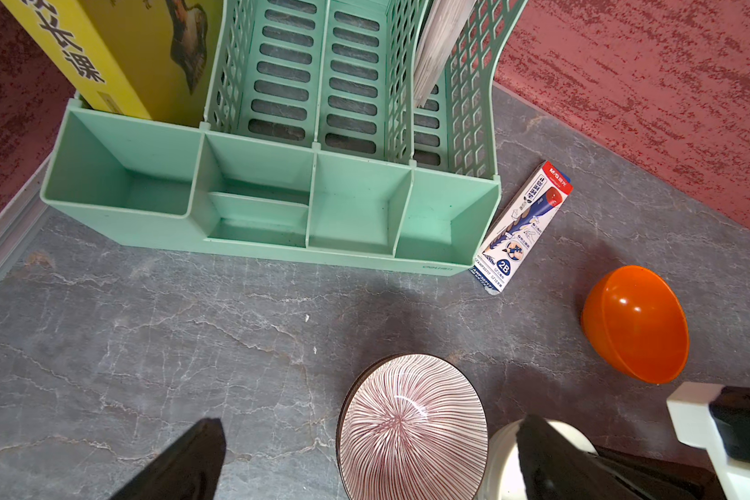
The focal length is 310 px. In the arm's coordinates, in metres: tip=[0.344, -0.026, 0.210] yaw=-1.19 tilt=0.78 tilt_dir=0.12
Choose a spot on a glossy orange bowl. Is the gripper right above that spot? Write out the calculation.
Glossy orange bowl: at (634, 324)
Where the gripper would land: (316, 378)
Offset right in the picture ≈ 0.360 m
Offset up in the picture ≈ 0.049 m
Picture right, in the arm's axes = (cos(yaw), sin(yaw)) = (cos(-1.19), sin(-1.19)) = (0.372, -0.928)
Picture up, in the arm's axes = (-sin(yaw), cos(yaw)) = (0.928, 0.372)
Move = offset right · picture right + offset up · picture up = 0.360 · (0.372, -0.928) + 0.049 · (0.928, 0.372) = (0.179, -0.316) m
Target = tip + move = (0.344, -0.026) + (0.179, -0.316) = (0.523, -0.342) m
Length of the move = √(0.179² + (-0.316)²) = 0.363 m
Lined up (within 0.02 m)? 0.363 ≥ 0.02, so no
